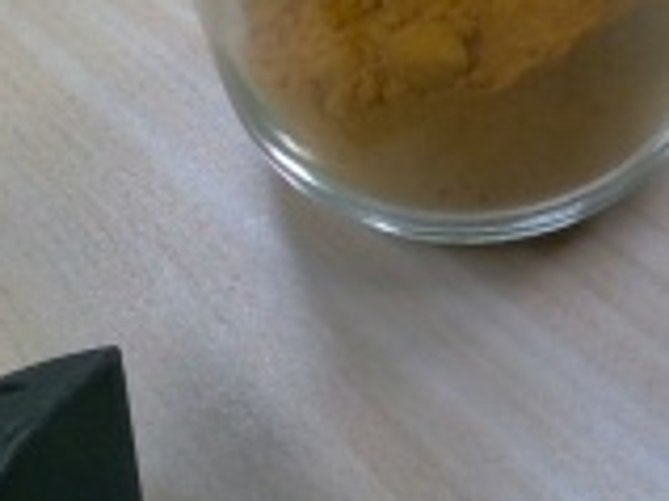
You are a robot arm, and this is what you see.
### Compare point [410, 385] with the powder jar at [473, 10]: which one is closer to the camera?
The powder jar at [473, 10] is nearer the lens.

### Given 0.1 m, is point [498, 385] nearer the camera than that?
no

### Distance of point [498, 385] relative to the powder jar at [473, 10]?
Roughly 0.054 m.

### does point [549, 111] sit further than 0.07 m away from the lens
yes

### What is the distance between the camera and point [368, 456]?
It's 0.129 m away.

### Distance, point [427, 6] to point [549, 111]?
roughly 0.024 m

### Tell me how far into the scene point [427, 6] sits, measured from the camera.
Maybe 0.106 m.

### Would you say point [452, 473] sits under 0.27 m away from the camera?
yes

